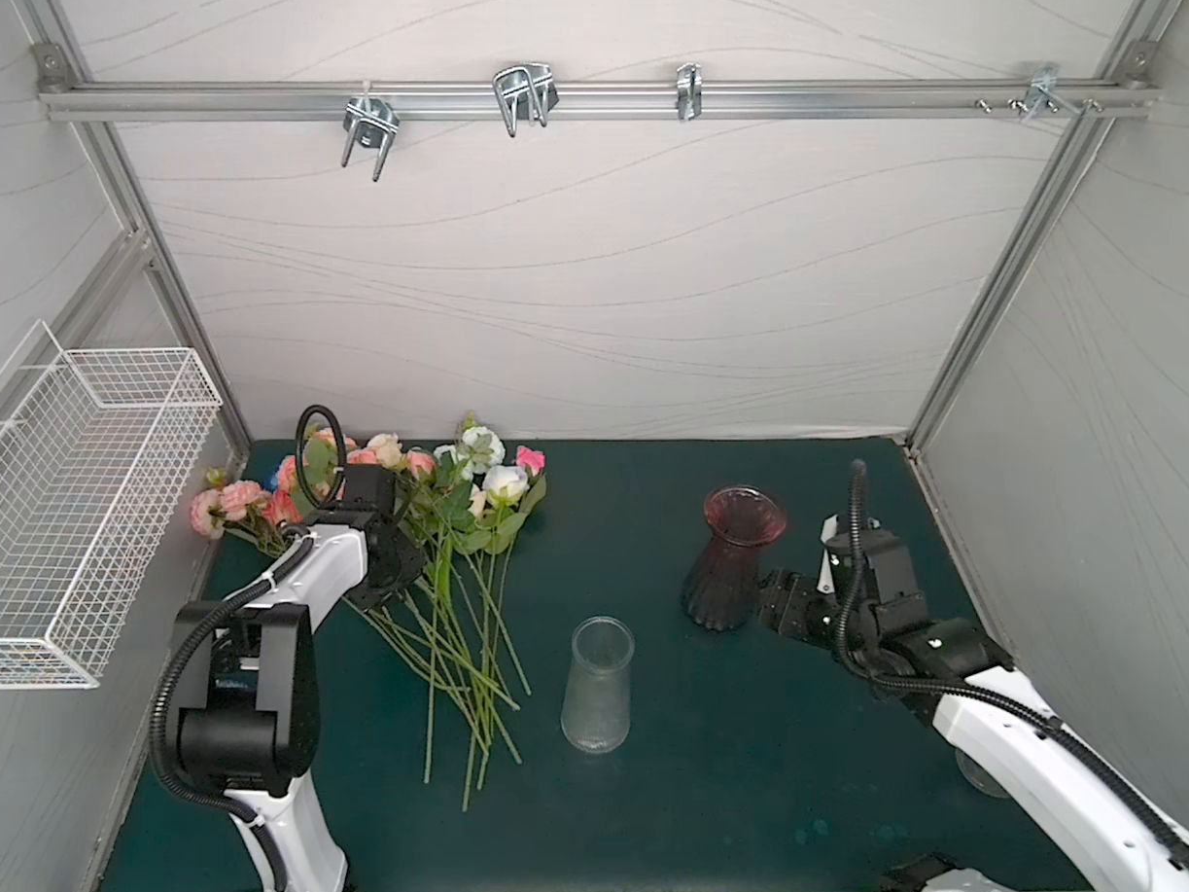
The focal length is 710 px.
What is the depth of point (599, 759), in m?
0.891
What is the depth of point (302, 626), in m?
0.511
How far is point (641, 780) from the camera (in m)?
0.867
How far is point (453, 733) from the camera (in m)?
0.904
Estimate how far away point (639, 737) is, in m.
0.904
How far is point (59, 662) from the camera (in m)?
0.563
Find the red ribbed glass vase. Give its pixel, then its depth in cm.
(723, 599), 95.0 cm
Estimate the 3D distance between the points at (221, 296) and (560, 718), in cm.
78.4
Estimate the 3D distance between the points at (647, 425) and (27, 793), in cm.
98.7
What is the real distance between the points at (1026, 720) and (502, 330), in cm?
85.0
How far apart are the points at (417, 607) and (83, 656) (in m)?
0.437
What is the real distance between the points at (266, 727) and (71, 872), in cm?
54.7
